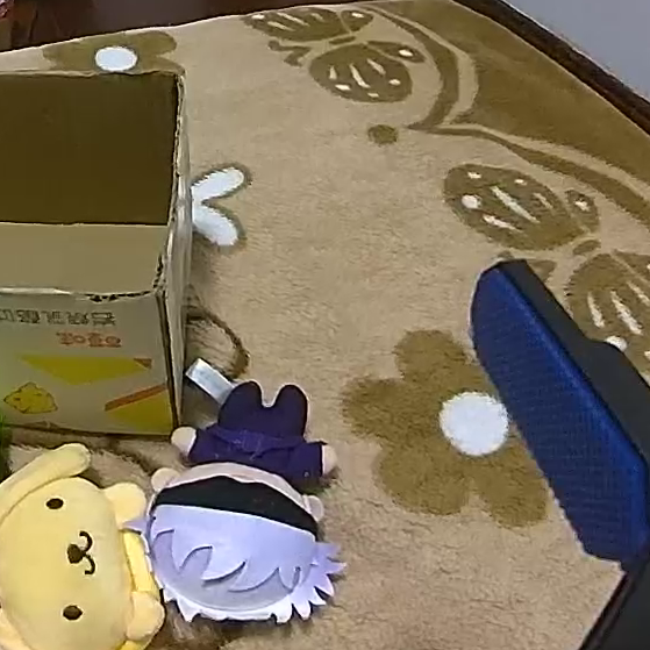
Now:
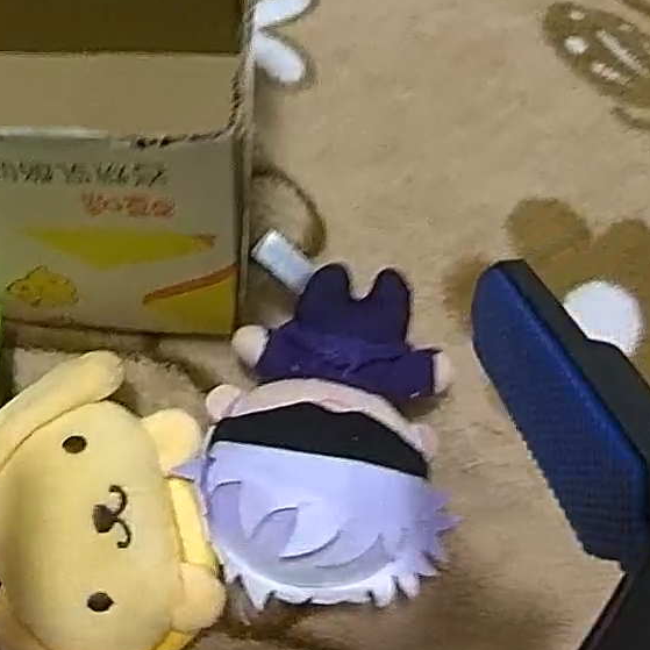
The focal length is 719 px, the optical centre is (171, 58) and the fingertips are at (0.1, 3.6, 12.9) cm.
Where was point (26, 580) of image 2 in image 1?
[18, 600]
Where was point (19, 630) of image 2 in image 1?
[13, 637]
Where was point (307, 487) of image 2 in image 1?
[221, 533]
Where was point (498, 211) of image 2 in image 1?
[389, 341]
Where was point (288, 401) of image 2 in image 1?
[209, 475]
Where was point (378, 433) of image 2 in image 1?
[276, 499]
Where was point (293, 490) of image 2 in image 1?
[210, 534]
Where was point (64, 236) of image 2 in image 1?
[46, 361]
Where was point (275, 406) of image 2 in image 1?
[198, 479]
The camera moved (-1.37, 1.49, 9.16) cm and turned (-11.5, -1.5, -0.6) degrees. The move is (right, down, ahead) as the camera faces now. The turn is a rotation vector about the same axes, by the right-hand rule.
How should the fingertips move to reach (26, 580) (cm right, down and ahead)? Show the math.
Match in image 1: (18, 600)
Lens distortion: too large to triangulate
Depth by eye ≈ 15.2 cm
Right of the camera ≈ -3.9 cm
Down from the camera ≈ 14.0 cm
Offset = (right, down, depth) - fingertips = (-3.9, 14.0, 15.2) - (0.1, 3.6, 12.9) = (-4.0, 10.4, 2.3) cm
Between the fingers? no
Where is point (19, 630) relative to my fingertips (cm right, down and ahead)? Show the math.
Match in image 1: (13, 637)
Lens distortion: too large to triangulate
Depth by eye ≈ 14.7 cm
Right of the camera ≈ -4.2 cm
Down from the camera ≈ 15.7 cm
Offset = (right, down, depth) - fingertips = (-4.2, 15.7, 14.7) - (0.1, 3.6, 12.9) = (-4.3, 12.1, 1.8) cm
Between the fingers? no
